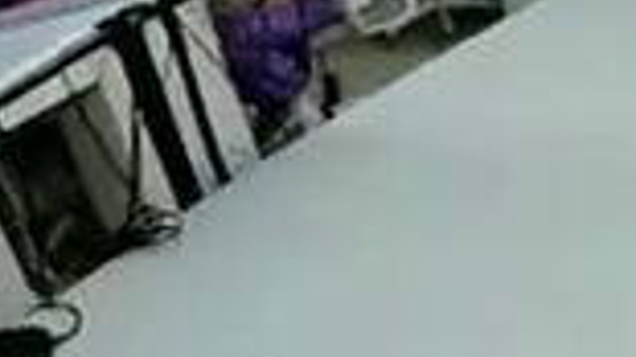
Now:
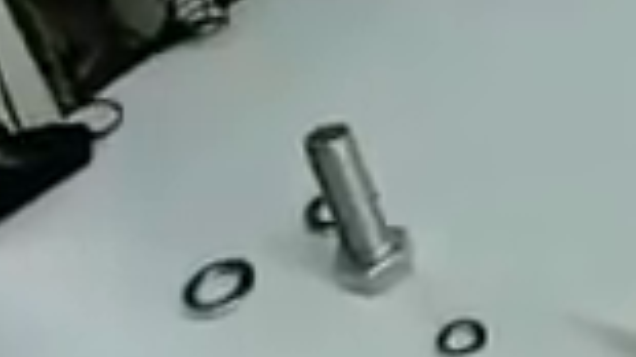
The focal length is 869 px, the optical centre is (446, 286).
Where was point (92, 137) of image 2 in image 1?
[52, 342]
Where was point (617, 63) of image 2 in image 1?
[538, 285]
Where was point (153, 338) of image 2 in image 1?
out of view
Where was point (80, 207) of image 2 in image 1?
out of view
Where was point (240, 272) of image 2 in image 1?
out of view
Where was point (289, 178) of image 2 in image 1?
out of view
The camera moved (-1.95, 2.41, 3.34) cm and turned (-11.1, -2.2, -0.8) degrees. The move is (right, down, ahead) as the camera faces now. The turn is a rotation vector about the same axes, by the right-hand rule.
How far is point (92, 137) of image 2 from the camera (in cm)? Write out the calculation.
Match in image 1: (52, 342)
Lens distortion: too large to triangulate
Estimated depth ~ 52.5 cm
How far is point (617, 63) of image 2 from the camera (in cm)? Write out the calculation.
Match in image 1: (538, 285)
Lens distortion: too large to triangulate
Estimated depth ~ 44.0 cm
